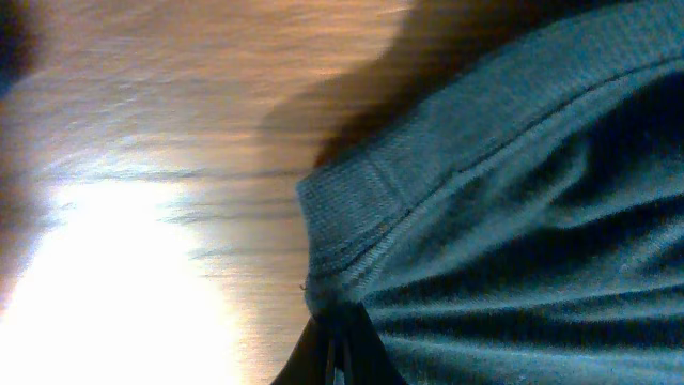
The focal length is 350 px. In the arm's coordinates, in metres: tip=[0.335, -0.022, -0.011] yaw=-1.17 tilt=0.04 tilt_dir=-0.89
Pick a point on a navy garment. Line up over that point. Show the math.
Navy garment: pixel (495, 219)
Spot straight below the gripper: (339, 313)
Gap right in the image ≈ 0.038 m
Gap up in the image ≈ 0.029 m
Image right, in the arm's axes = (cos(yaw), sin(yaw)) = (cos(-1.17), sin(-1.17)) = (0.390, -0.921)
Image up, in the arm's axes = (-sin(yaw), cos(yaw)) = (0.921, 0.390)
Move = gap right × image right + gap up × image up = 0.038 × (0.390, -0.921) + 0.029 × (0.921, 0.390) = (0.042, -0.024) m
Target = tip + move = (0.335, -0.022) + (0.042, -0.024) = (0.377, -0.046) m
Length of the move = √(0.042² + (-0.024)²) = 0.048 m
Already lined up (within 0.02 m)? 0.048 ≥ 0.02, so no
